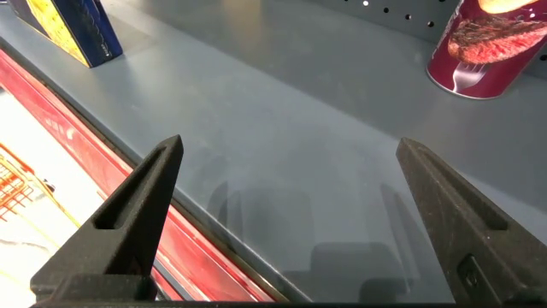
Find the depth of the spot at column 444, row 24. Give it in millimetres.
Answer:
Around 339 millimetres.
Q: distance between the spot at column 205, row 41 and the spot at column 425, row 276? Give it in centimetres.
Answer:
Around 32 centimetres.
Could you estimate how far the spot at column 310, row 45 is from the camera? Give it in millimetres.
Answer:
Around 337 millimetres.
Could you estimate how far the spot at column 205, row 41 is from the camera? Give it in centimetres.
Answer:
Around 34 centimetres.
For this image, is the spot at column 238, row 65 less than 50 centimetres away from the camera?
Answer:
Yes.
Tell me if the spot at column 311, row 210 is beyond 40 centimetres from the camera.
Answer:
No.
